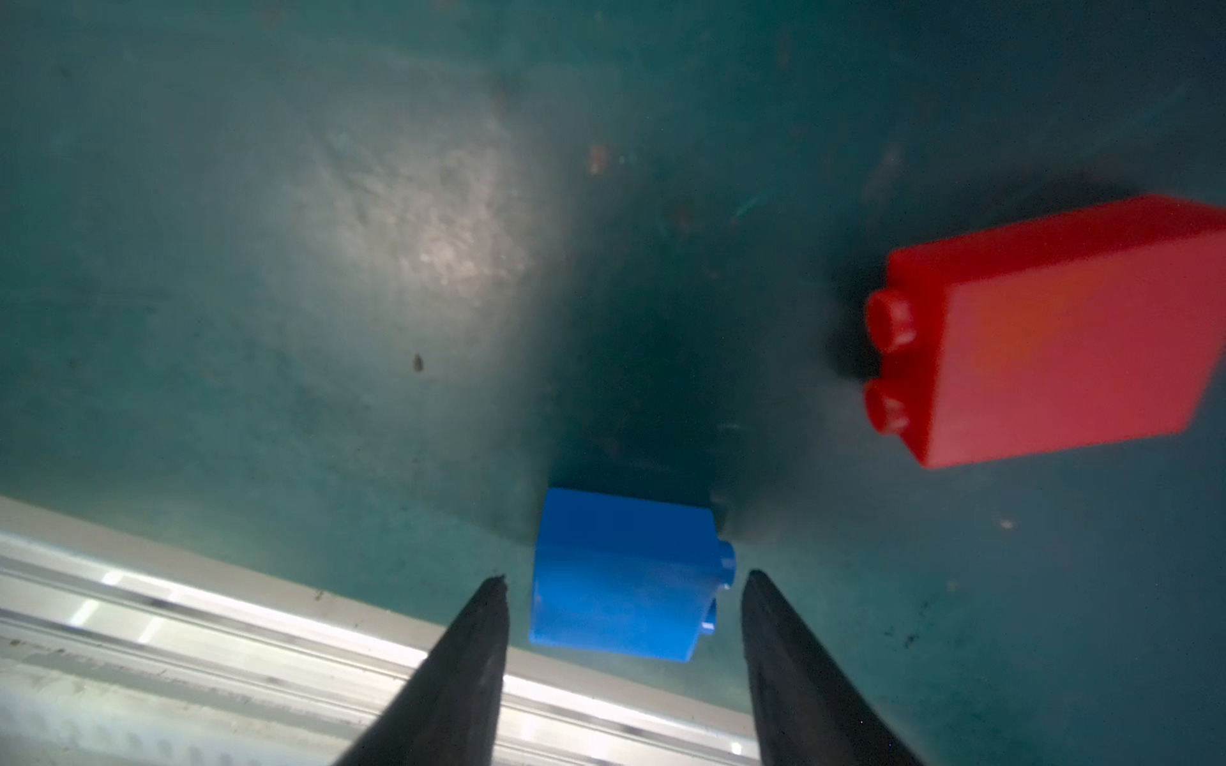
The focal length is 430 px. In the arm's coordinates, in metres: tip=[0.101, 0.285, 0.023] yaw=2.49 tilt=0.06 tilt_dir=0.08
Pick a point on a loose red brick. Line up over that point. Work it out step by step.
Loose red brick: at (1062, 339)
Spot straight below the gripper: (613, 615)
Error right in the picture ~ 0.069 m
Error up in the picture ~ 0.063 m
Picture right, in the arm's axes = (cos(yaw), sin(yaw)) = (cos(2.49), sin(2.49)) = (-0.795, 0.606)
Picture up, in the arm's axes = (-sin(yaw), cos(yaw)) = (-0.606, -0.795)
Move = error right * picture right + error up * picture up = 0.069 * (-0.795, 0.606) + 0.063 * (-0.606, -0.795) = (-0.093, -0.008) m
Goal = tip + move = (0.101, 0.285) + (-0.093, -0.008) = (0.008, 0.277) m
Distance to move = sqrt((-0.093)**2 + (-0.008)**2) = 0.093 m
Lined up before moving (within 0.02 m)? 0.093 >= 0.02, so no
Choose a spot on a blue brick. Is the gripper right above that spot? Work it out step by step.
Blue brick: at (617, 597)
Spot straight below the gripper: (613, 615)
Error right in the picture ~ 0.001 m
Error up in the picture ~ 0.006 m
Picture right, in the arm's axes = (cos(yaw), sin(yaw)) = (cos(2.49), sin(2.49)) = (-0.795, 0.606)
Picture up, in the arm's axes = (-sin(yaw), cos(yaw)) = (-0.606, -0.795)
Move = error right * picture right + error up * picture up = 0.001 * (-0.795, 0.606) + 0.006 * (-0.606, -0.795) = (-0.004, -0.004) m
Goal = tip + move = (0.101, 0.285) + (-0.004, -0.004) = (0.097, 0.281) m
Distance to move = sqrt((-0.004)**2 + (-0.004)**2) = 0.006 m
Lined up (within 0.02 m)? 0.006 < 0.02, so yes
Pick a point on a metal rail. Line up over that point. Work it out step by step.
Metal rail: at (198, 637)
Spot straight below the gripper: (613, 615)
Error right in the picture ~ -0.126 m
Error up in the picture ~ -0.039 m
Picture right, in the arm's axes = (cos(yaw), sin(yaw)) = (cos(2.49), sin(2.49)) = (-0.795, 0.606)
Picture up, in the arm's axes = (-sin(yaw), cos(yaw)) = (-0.606, -0.795)
Move = error right * picture right + error up * picture up = -0.126 * (-0.795, 0.606) + (-0.039) * (-0.606, -0.795) = (0.124, -0.045) m
Goal = tip + move = (0.101, 0.285) + (0.124, -0.045) = (0.225, 0.240) m
Distance to move = sqrt(0.124**2 + (-0.045)**2) = 0.132 m
Lined up before moving (within 0.02 m)? 0.132 >= 0.02, so no
